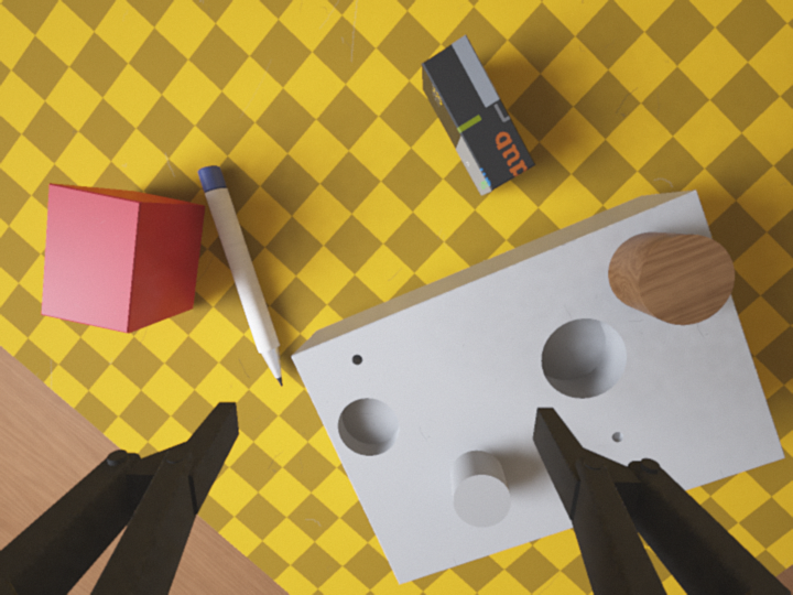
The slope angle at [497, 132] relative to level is 0 deg.
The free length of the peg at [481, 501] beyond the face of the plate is 2.3 centimeters.
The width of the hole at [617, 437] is 0.6 centimeters.
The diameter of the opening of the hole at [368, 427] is 3.2 centimeters.
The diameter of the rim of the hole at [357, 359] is 0.6 centimeters.
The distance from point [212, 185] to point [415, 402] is 16.6 centimeters.
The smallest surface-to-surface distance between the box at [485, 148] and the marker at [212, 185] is 12.4 centimeters.
